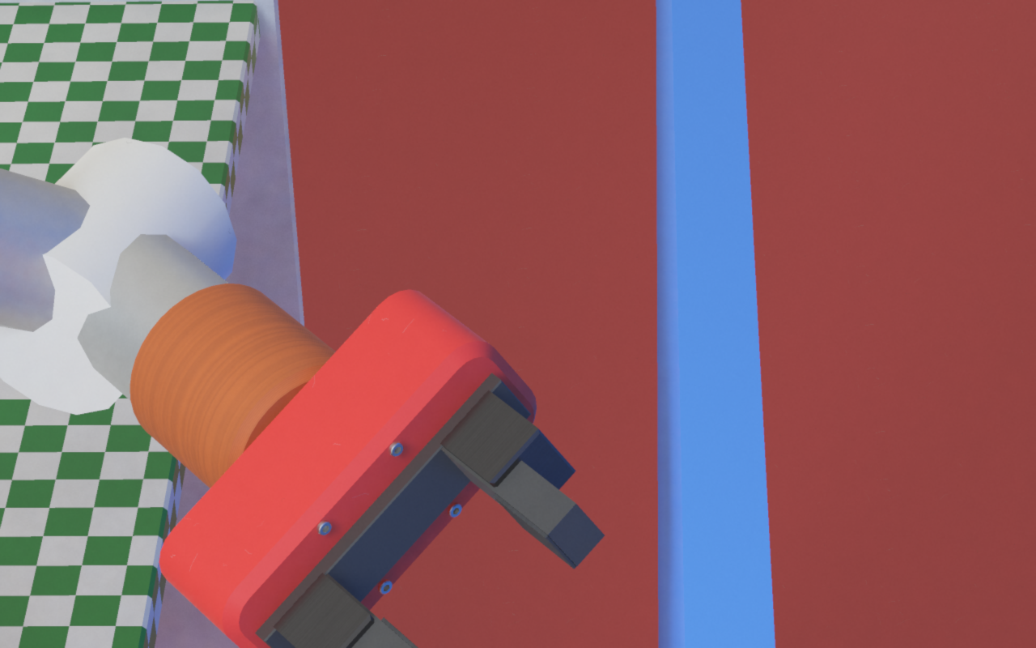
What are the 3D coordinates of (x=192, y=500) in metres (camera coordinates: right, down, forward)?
(-0.221, 0.120, 2.228)

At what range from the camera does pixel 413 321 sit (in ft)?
3.514

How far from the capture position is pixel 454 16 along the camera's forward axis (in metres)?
3.379

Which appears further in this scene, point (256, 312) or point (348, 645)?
point (256, 312)

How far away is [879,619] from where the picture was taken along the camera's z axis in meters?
2.614

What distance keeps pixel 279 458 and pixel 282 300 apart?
1065 mm

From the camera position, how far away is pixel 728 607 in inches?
29.21

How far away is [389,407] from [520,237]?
2.004 meters

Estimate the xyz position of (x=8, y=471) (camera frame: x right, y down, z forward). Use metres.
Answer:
(-0.253, 0.073, 1.631)

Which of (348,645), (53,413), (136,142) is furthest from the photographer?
(53,413)

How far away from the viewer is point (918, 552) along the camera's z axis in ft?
8.788

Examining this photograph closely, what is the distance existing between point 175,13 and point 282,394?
938mm

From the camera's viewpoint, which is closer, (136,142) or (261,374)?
(261,374)

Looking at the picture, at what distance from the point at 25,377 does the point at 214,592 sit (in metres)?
0.168

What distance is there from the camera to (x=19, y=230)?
44.73 inches

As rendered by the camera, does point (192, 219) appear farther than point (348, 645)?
Yes

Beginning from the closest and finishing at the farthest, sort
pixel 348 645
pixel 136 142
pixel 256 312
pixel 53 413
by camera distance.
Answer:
pixel 348 645, pixel 256 312, pixel 136 142, pixel 53 413

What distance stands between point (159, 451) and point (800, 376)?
4.278 ft

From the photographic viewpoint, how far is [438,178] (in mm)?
3139

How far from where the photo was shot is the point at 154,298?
1.133 meters

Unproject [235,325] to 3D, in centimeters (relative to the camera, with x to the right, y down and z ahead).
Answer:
(-9.5, 0.0, 110.6)

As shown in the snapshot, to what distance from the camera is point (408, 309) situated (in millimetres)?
1076

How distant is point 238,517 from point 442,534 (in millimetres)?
1658
